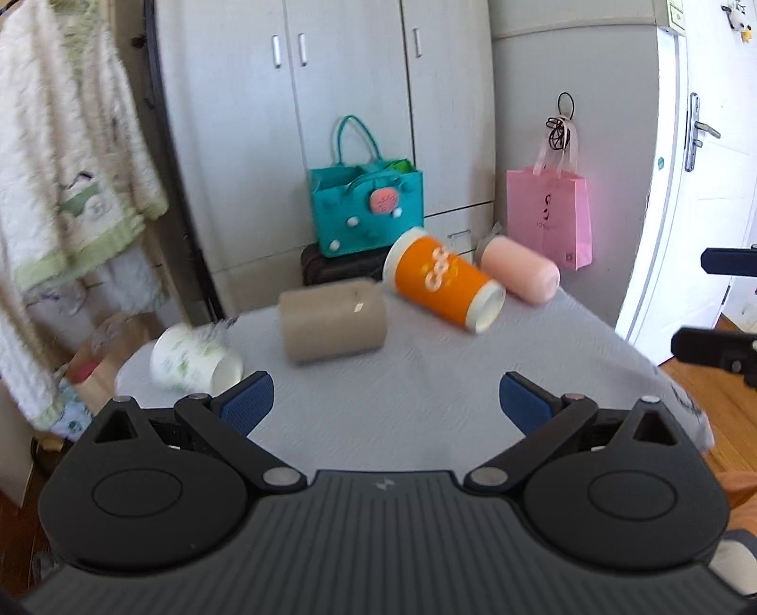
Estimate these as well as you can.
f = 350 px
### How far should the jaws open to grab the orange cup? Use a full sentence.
The estimated width of the orange cup is 2.8 inches.

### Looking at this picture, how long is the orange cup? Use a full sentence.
The maximum extent of the orange cup is roughly 5.9 inches.

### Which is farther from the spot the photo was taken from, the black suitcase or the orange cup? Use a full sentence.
Of the black suitcase and the orange cup, the more remote from the camera is the black suitcase.

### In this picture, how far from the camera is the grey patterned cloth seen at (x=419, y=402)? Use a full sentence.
The camera depth at the grey patterned cloth seen at (x=419, y=402) is 12.5 inches.

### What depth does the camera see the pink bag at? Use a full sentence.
The camera depth at the pink bag is 36.9 inches.

